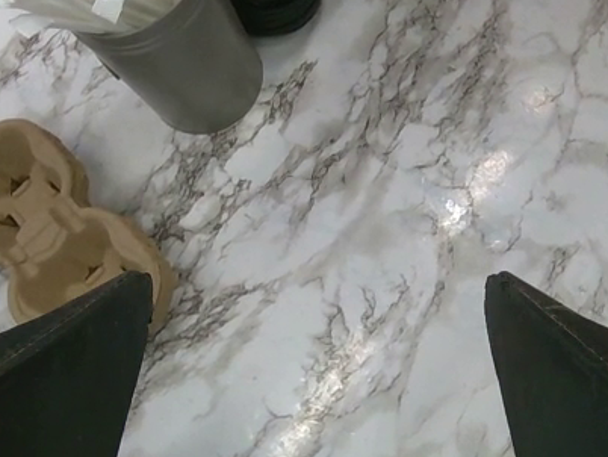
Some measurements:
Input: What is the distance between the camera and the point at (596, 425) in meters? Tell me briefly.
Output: Approximately 0.085 m.
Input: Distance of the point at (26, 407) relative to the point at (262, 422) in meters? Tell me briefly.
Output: The distance is about 0.382 m.
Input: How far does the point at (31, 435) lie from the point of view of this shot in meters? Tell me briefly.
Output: Its depth is about 0.097 m.
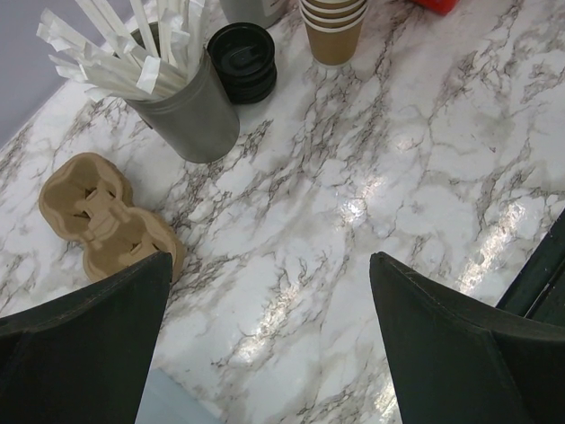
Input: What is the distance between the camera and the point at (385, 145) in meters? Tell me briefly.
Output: Approximately 0.482 m.
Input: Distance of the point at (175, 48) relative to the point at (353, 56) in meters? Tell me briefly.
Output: The distance is about 0.300 m.
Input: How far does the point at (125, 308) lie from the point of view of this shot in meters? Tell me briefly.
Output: Its depth is about 0.107 m.
